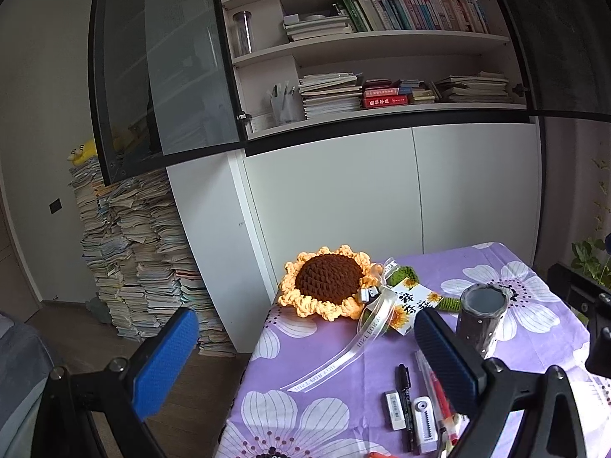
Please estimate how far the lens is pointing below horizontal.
~19 deg
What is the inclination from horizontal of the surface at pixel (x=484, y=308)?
~9 deg
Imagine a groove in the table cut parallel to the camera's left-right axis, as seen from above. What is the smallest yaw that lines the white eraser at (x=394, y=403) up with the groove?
~87 deg
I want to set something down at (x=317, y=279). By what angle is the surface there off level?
~36 deg
